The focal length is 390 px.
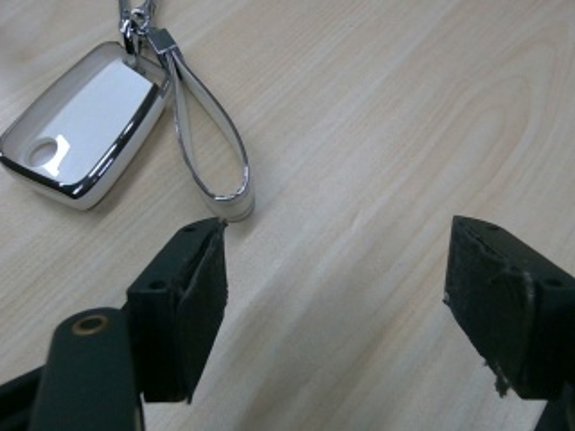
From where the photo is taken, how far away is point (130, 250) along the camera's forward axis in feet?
0.450

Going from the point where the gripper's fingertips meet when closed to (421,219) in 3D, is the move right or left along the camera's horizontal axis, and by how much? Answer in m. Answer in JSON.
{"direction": "right", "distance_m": 0.033}

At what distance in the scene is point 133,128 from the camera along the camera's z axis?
0.475ft

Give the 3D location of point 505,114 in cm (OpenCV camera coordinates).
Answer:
(9.1, -4.2, 15.8)

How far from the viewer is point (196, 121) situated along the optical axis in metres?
0.161

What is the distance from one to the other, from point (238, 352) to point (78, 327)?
63 mm

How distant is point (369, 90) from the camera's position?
0.165 metres

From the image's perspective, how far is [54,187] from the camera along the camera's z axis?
0.133 m

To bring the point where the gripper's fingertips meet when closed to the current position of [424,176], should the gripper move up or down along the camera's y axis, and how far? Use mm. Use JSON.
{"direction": "up", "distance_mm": 22}

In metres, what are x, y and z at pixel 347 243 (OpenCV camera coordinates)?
(0.021, 0.010, 0.135)

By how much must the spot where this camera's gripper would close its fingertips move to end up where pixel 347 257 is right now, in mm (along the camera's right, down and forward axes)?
(5, 7, 20)

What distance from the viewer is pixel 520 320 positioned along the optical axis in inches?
2.63

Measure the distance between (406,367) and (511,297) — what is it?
0.057 meters

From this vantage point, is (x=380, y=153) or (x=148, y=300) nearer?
(x=148, y=300)

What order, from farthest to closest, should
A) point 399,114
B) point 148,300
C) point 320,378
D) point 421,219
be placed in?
point 399,114, point 421,219, point 320,378, point 148,300

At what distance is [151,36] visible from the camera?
0.519 ft

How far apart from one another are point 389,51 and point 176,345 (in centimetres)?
15.9

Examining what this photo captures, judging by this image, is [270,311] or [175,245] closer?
[175,245]

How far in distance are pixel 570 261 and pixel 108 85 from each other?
0.180m

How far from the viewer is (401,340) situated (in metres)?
0.120

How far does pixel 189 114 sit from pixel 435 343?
0.416 ft

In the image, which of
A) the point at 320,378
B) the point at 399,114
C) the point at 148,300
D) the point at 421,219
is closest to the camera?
the point at 148,300

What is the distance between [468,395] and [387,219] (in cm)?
6.1

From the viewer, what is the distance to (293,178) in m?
0.148

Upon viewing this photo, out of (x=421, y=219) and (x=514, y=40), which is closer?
(x=421, y=219)

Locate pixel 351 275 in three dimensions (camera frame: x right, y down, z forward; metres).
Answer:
(0.022, 0.020, 0.130)

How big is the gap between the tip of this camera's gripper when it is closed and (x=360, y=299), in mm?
26
